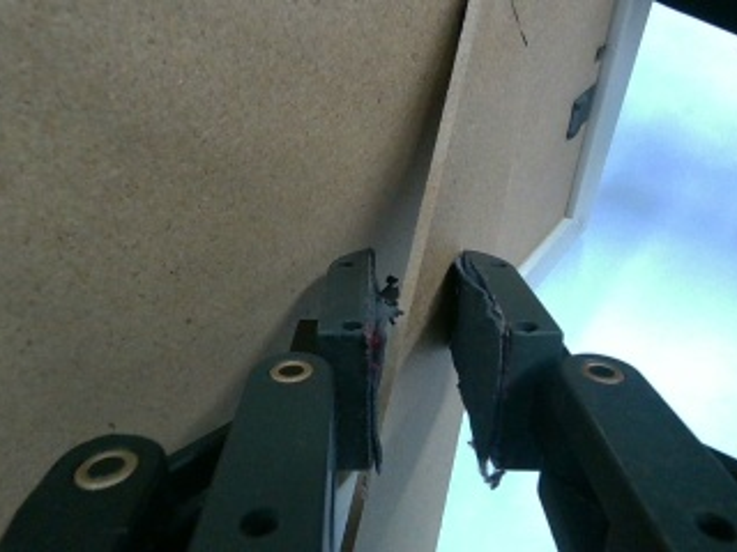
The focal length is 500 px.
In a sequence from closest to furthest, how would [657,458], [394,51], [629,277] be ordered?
[657,458] → [394,51] → [629,277]

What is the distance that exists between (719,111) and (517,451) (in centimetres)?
34.2

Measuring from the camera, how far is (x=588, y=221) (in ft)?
0.846

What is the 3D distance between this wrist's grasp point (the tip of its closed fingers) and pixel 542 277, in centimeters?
14.0

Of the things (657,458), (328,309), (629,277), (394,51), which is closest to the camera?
(657,458)

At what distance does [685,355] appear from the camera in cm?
22.1

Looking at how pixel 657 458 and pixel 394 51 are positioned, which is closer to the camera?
pixel 657 458

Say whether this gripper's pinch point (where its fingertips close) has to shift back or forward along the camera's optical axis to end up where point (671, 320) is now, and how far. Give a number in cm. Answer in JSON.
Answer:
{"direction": "forward", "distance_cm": 11.7}

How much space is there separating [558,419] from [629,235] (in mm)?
219

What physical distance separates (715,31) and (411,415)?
431 millimetres

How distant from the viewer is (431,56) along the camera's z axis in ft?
0.351

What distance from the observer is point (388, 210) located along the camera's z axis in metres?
0.135

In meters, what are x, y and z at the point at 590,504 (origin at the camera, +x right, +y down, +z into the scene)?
(0.028, 0.029, 0.063)

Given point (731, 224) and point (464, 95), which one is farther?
point (731, 224)

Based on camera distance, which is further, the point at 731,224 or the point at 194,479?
the point at 731,224

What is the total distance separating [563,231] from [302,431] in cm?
22.0

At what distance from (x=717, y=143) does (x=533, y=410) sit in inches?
12.17

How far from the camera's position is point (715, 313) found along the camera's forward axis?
9.23 inches

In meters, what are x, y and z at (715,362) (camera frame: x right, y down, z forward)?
(0.154, 0.039, 0.220)

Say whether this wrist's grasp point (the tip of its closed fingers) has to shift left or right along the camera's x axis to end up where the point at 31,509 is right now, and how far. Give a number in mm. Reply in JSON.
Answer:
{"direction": "left", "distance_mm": 44}

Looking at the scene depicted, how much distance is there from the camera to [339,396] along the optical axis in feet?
0.253

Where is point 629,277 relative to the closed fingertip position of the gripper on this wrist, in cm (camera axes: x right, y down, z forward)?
(11.7, -0.7, 12.8)

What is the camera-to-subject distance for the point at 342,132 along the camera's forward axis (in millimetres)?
113

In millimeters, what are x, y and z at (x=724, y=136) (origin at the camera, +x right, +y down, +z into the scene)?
(220, -86, 306)

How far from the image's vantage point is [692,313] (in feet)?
0.765

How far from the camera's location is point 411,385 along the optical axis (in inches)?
3.67

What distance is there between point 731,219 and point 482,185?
0.219m
